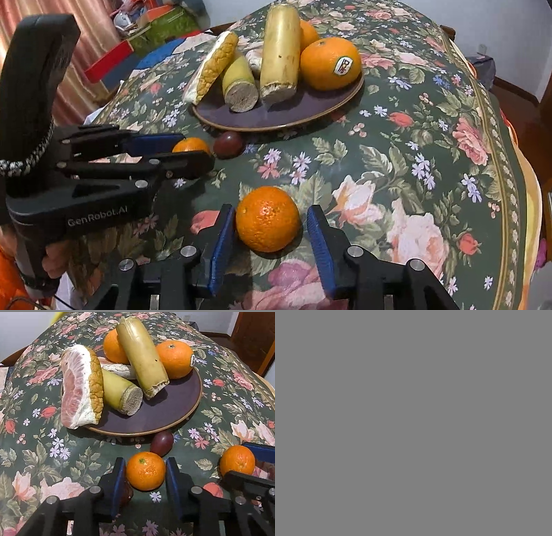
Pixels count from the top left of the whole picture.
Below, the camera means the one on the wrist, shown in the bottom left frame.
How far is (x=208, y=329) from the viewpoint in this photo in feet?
5.14

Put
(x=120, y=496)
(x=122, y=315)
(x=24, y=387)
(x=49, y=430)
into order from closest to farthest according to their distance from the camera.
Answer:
(x=120, y=496) → (x=49, y=430) → (x=24, y=387) → (x=122, y=315)

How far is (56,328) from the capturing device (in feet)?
1.31

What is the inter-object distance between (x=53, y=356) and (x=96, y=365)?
0.22m

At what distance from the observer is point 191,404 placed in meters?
0.16

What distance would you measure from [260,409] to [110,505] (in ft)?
0.89

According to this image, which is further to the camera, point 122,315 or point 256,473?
point 122,315

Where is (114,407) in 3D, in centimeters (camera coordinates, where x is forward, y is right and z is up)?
(15.8, -2.5, 1.7)

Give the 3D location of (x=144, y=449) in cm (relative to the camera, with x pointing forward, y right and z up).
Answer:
(14.7, 0.6, -2.6)

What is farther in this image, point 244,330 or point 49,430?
point 244,330

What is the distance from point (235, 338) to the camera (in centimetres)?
155.4

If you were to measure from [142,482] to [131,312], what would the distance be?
0.55 meters

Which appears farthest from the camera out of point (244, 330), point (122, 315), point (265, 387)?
point (244, 330)

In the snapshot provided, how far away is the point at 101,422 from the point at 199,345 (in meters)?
0.30

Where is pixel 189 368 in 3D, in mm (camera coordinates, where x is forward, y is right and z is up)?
(179, 67, 74)

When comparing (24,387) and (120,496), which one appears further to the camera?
(24,387)

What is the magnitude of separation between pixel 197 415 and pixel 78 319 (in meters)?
0.51

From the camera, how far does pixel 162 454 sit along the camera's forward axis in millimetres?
136

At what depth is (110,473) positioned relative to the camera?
0.318ft

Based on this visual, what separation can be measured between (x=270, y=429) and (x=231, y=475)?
16.3 cm

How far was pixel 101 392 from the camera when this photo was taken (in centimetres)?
14.2

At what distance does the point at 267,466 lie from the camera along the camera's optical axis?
0.12 m

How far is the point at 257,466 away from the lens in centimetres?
12.4
